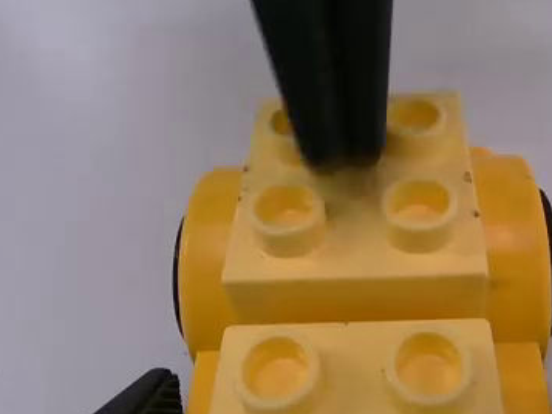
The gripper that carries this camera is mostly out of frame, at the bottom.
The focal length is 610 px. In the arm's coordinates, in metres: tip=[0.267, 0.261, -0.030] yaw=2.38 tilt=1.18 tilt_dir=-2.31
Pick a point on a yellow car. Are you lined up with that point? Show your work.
Yellow car: at (354, 281)
Spot straight below the gripper: (368, 400)
Gap right in the picture ≈ 0.000 m
Gap up in the picture ≈ 0.001 m
Picture right, in the arm's axes = (cos(yaw), sin(yaw)) = (cos(2.38), sin(2.38)) = (-0.724, 0.690)
Picture up, in the arm's axes = (-sin(yaw), cos(yaw)) = (-0.690, -0.724)
Move = gap right × picture right + gap up × picture up = 0.000 × (-0.724, 0.690) + 0.001 × (-0.690, -0.724) = (-0.001, -0.001) m
New position = tip + move = (0.267, 0.261) + (-0.001, -0.001) = (0.266, 0.260) m
Distance to move = √((-0.001)² + (-0.001)²) = 0.001 m
Lined up (within 0.02 m)? 0.001 < 0.02, so yes
